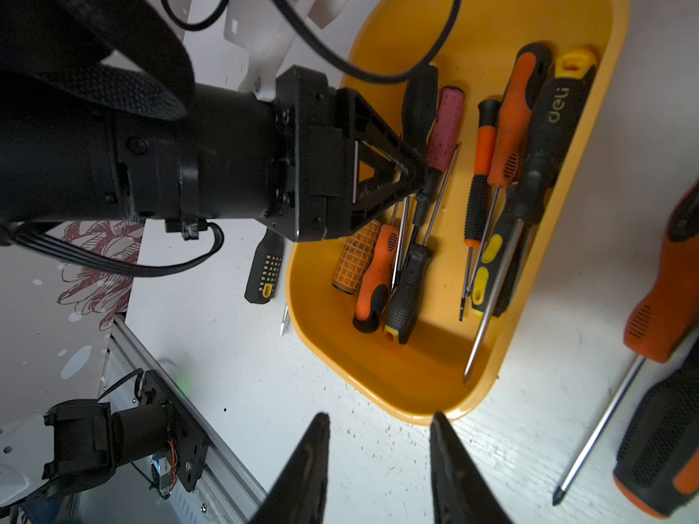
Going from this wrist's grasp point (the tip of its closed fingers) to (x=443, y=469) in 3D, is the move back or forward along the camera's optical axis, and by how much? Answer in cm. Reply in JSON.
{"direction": "back", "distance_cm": 2.5}

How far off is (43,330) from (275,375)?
0.516 meters

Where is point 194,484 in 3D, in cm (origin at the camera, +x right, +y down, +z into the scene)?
(-19.5, 26.4, 39.4)

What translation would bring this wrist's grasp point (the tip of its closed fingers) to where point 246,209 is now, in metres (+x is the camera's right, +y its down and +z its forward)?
(-0.054, -0.072, 0.041)

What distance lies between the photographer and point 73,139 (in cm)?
9.9

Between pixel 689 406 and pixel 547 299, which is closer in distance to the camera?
pixel 689 406

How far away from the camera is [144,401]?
0.474 m

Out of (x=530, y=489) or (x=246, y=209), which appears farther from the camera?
(x=530, y=489)

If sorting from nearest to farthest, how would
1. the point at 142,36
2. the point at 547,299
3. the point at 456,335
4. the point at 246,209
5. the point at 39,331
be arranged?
the point at 142,36, the point at 246,209, the point at 547,299, the point at 456,335, the point at 39,331

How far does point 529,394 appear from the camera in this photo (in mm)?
180

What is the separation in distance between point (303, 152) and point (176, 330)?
1.461 ft

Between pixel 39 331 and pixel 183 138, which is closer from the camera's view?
pixel 183 138

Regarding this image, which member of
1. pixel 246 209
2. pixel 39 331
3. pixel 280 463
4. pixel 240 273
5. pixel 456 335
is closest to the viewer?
pixel 246 209

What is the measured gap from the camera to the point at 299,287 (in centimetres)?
23.3

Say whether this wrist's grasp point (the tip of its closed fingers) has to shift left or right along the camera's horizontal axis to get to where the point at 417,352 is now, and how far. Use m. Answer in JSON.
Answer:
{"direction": "right", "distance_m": 0.044}

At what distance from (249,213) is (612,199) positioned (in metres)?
0.203

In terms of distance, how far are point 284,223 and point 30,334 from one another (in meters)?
0.683

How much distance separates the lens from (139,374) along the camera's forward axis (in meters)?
0.503

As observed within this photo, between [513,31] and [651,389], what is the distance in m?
0.210

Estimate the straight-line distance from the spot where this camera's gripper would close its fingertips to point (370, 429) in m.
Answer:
0.174

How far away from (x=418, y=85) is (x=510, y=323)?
6.24 inches

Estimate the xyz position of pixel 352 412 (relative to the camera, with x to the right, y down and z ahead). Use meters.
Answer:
(0.004, 0.124, 0.261)

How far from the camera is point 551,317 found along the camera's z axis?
17.6 centimetres

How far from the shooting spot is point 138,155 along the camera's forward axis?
4.25 inches

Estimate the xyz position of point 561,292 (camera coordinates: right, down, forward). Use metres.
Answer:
(0.133, 0.018, 0.174)

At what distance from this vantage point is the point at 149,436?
1.333 feet

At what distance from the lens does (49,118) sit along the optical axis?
0.095 meters
